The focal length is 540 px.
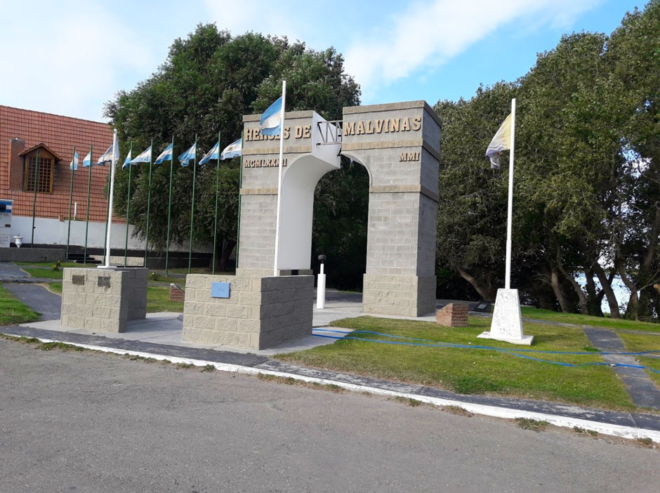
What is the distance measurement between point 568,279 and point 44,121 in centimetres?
3332

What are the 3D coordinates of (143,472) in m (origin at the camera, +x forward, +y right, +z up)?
(4.29, -1.47, -1.78)

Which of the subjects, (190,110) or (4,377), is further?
(190,110)

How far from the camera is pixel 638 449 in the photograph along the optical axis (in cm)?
550

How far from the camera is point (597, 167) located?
2203cm

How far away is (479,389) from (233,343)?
14.9 feet

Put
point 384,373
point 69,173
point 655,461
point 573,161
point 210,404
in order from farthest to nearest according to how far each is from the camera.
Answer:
1. point 69,173
2. point 573,161
3. point 384,373
4. point 210,404
5. point 655,461

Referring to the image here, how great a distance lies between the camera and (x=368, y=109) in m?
17.6

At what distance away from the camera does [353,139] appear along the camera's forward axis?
58.4ft

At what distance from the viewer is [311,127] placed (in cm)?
1822

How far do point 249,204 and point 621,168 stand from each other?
16484 mm

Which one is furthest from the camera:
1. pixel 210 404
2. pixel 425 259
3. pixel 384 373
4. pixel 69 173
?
pixel 69 173

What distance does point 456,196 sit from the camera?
2923 centimetres

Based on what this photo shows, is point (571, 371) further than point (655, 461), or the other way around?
point (571, 371)

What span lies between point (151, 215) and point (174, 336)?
21.3 m

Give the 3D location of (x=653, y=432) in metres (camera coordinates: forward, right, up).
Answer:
(5.82, 3.47, -2.00)

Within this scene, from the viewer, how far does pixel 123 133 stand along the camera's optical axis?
31641mm

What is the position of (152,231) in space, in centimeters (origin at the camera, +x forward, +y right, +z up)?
(3141, -1030, 87)

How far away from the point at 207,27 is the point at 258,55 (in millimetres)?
4053

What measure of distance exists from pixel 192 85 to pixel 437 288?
2142cm

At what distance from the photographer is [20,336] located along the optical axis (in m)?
10.1

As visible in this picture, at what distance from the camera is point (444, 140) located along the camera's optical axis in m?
30.0

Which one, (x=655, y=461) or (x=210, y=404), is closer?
(x=655, y=461)
